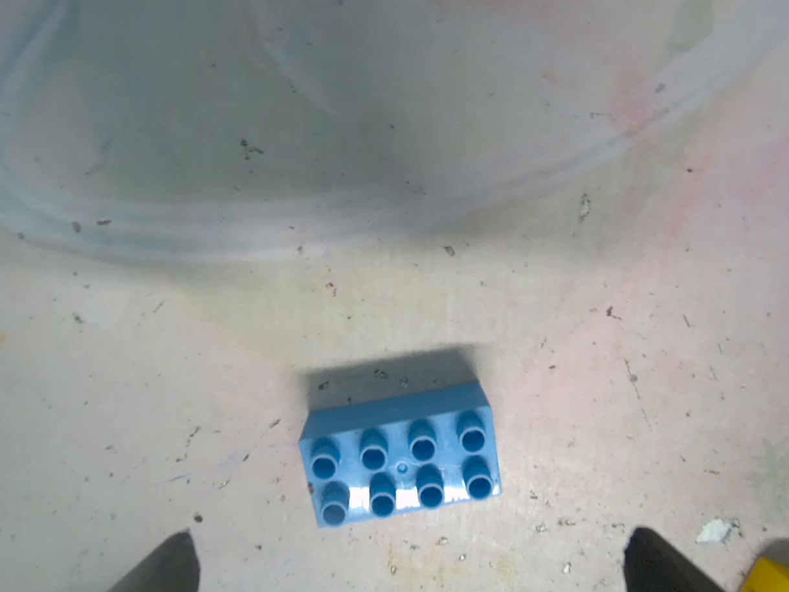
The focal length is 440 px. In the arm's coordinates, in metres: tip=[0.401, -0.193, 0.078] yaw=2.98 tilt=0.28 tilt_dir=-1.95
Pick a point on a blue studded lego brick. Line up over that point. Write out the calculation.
Blue studded lego brick: pixel (357, 490)
Spot straight below the gripper: (402, 420)
Error right in the image: about -0.016 m
Error up in the image: about -0.023 m
Image right, in the arm's axes = (cos(yaw), sin(yaw)) = (cos(2.98), sin(2.98)) = (-0.987, 0.161)
Image up, in the arm's axes = (-sin(yaw), cos(yaw)) = (-0.161, -0.987)
Move = error right * image right + error up * image up = -0.016 * (-0.987, 0.161) + (-0.023) * (-0.161, -0.987) = (0.019, 0.020) m
Goal = tip + move = (0.401, -0.193) + (0.019, 0.020) = (0.420, -0.173) m
Length of the move = sqrt(0.019^2 + 0.020^2) = 0.028 m
Lined up to begin with (within 0.02 m)? 0.028 >= 0.02, so no
